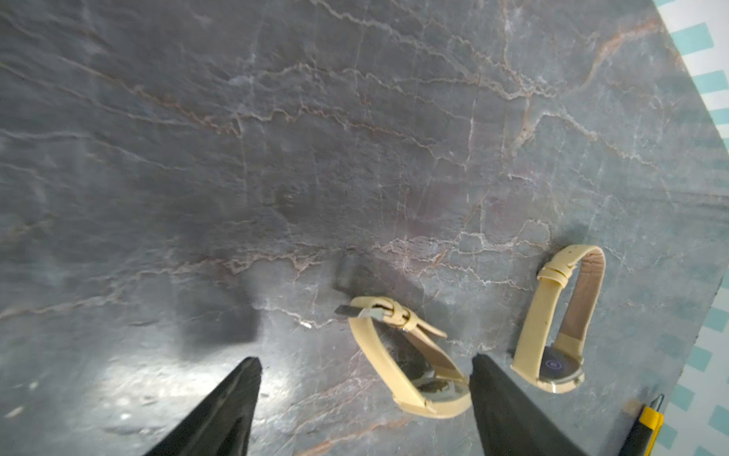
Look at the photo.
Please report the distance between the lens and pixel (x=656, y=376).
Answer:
32.1cm
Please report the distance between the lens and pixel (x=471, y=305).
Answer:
15.7cm
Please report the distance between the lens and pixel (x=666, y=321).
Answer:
29.6cm
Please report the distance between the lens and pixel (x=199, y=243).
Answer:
9.2cm
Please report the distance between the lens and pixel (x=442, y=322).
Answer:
15.0cm
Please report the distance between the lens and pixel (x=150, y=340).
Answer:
9.2cm
